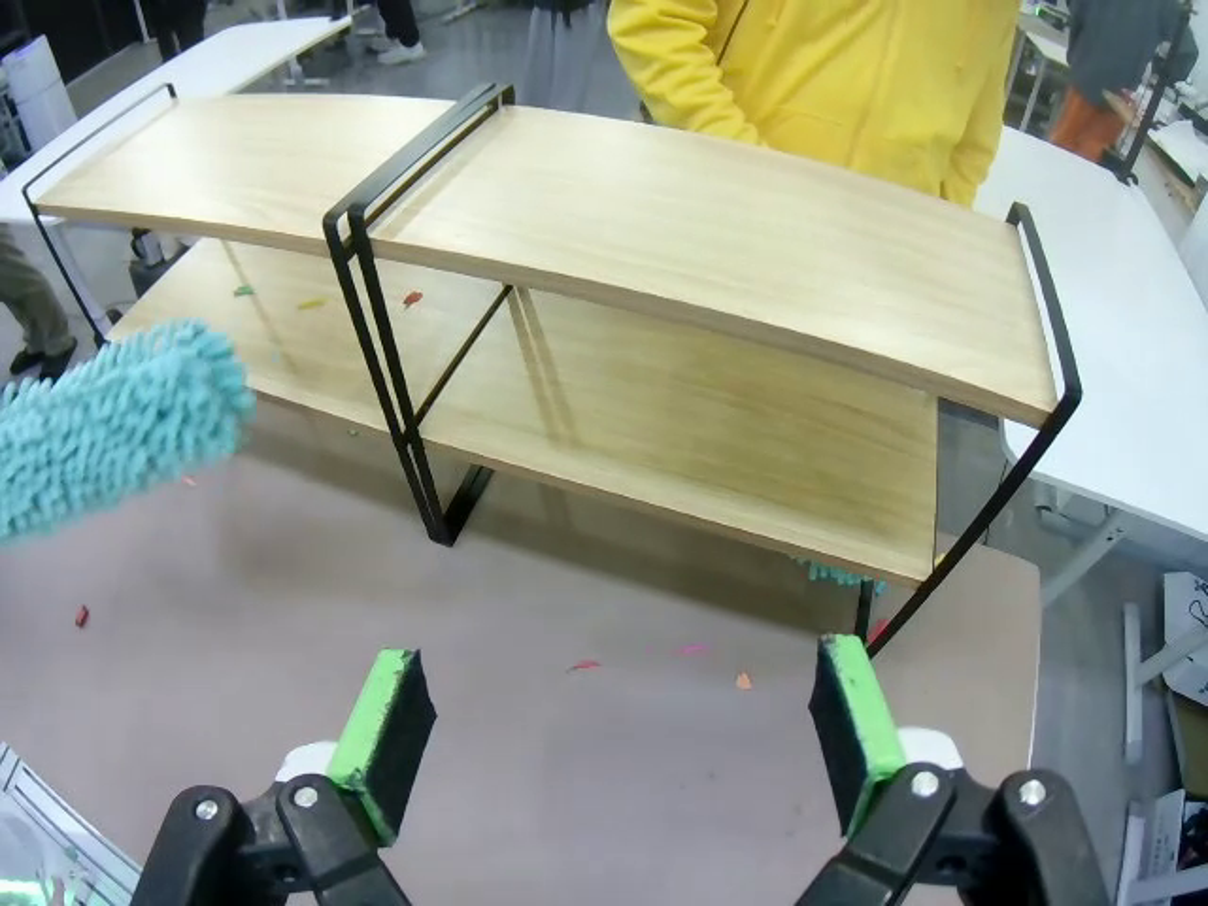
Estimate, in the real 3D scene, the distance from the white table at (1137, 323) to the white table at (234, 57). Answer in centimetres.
About 221.4 centimeters.
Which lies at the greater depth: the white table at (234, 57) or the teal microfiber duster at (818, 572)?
The white table.
